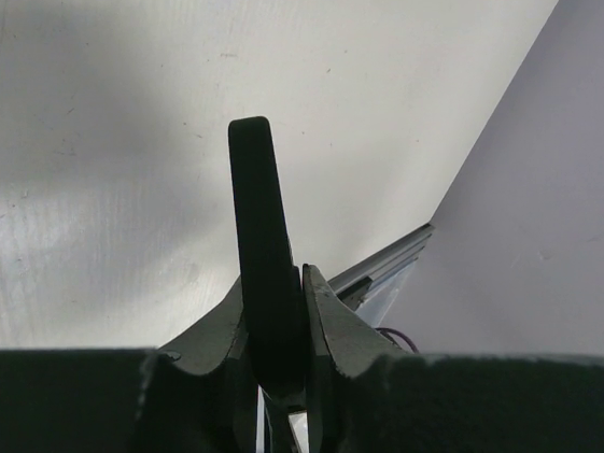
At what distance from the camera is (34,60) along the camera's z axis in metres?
0.138

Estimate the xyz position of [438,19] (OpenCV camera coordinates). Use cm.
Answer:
(10.6, -16.0, 32.7)

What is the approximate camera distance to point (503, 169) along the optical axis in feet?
2.163

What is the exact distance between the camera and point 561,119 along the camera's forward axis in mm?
591

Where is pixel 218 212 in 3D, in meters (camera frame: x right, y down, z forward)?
(-0.054, -0.009, 0.267)

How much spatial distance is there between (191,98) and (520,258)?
0.645 m

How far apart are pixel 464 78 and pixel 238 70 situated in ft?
1.047

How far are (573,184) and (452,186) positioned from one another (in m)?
0.172

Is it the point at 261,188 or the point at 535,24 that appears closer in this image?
the point at 261,188

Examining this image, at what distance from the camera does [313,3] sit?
0.714ft

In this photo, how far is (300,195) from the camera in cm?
33.4

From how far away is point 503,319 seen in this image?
73.9cm

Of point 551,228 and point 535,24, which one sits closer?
point 535,24

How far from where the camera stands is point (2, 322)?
192mm

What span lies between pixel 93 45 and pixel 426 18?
9.84 inches

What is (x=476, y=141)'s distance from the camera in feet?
2.186

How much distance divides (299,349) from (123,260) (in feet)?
0.534

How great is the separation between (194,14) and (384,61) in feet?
0.568

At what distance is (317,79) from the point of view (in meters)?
0.259

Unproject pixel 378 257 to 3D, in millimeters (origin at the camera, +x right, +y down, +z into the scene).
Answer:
(110, 45, 618)

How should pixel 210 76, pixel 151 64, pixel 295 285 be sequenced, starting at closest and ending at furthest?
pixel 295 285
pixel 151 64
pixel 210 76

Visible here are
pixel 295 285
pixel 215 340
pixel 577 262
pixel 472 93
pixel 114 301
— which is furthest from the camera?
pixel 577 262

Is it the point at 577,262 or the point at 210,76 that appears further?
the point at 577,262
